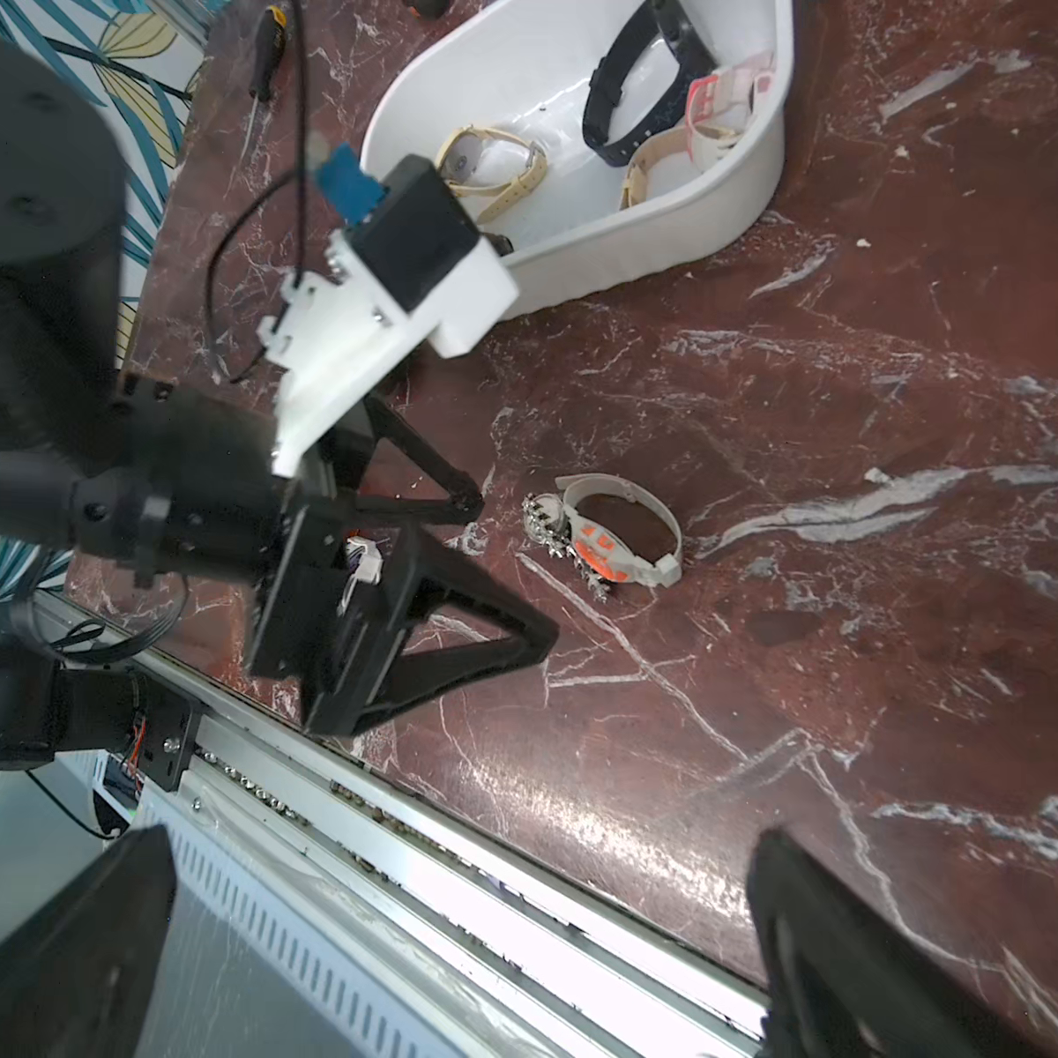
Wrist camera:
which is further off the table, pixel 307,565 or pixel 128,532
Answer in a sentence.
The one that's higher is pixel 128,532.
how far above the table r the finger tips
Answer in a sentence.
The fingertips are 21.0 cm off the table.
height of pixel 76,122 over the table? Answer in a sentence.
Measured up from the table, pixel 76,122 is at 26.0 cm.
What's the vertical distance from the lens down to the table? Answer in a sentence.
The camera is 29.5 cm above the table.
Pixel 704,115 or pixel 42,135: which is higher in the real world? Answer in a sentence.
The one that's higher is pixel 42,135.
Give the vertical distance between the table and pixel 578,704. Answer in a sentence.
Measured up from the table, pixel 578,704 is at 0.0 cm.
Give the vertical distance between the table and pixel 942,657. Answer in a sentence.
Relative to the table, the height of pixel 942,657 is 0.0 cm.
